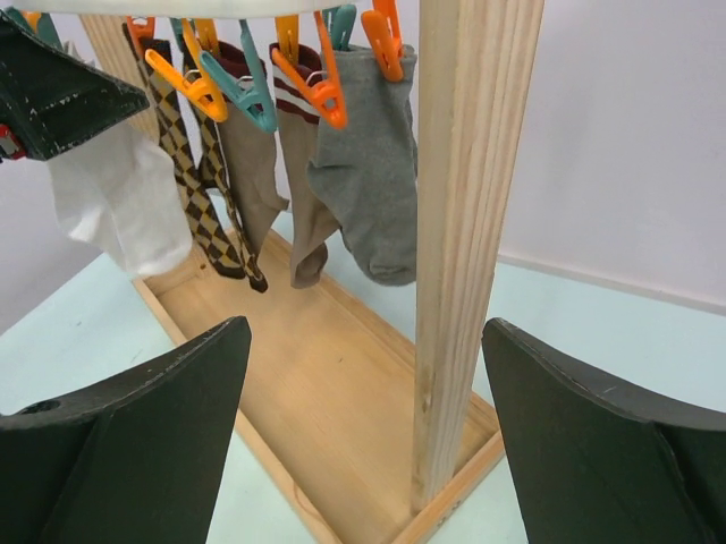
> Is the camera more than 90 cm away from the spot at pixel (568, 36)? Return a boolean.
False
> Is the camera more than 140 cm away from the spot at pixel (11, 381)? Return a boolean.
False
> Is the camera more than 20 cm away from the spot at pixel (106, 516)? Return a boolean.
False
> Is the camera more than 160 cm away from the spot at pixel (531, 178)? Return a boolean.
False
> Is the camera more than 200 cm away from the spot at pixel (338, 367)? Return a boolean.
False
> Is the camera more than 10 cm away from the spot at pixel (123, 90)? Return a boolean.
True
